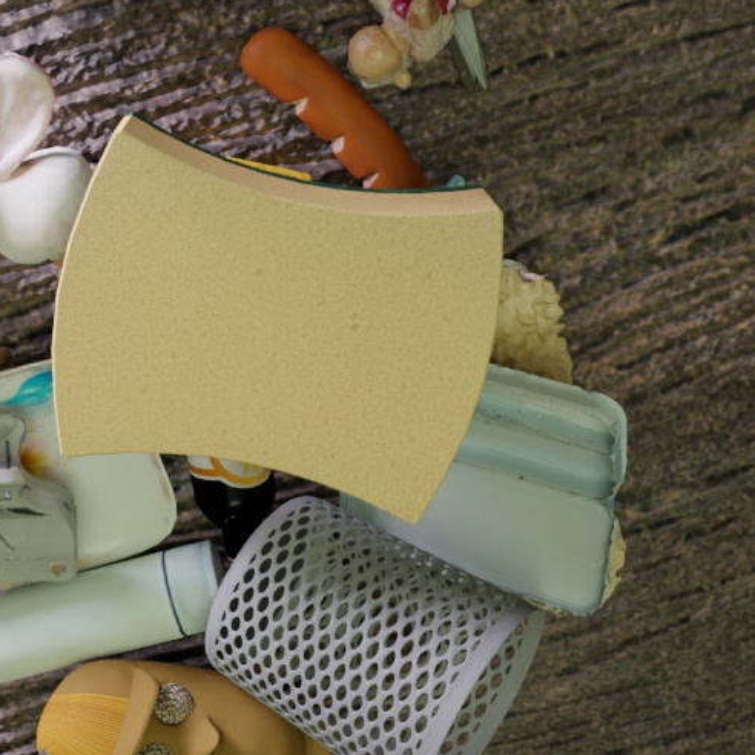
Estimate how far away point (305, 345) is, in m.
0.799
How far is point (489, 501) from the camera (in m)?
0.921
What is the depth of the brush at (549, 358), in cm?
99.4
